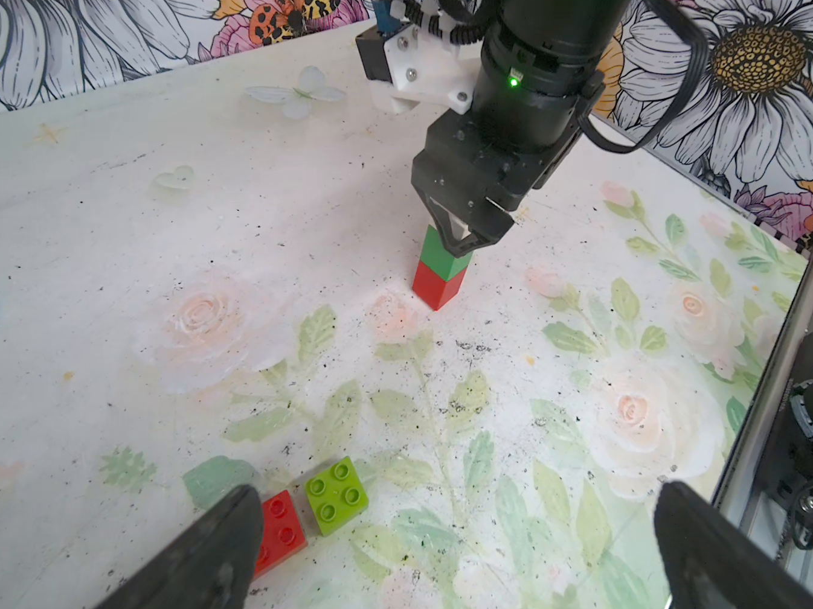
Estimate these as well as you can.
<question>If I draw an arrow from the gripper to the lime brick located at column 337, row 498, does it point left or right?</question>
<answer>left</answer>
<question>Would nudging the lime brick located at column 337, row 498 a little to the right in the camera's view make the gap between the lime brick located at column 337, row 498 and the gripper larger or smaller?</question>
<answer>smaller</answer>
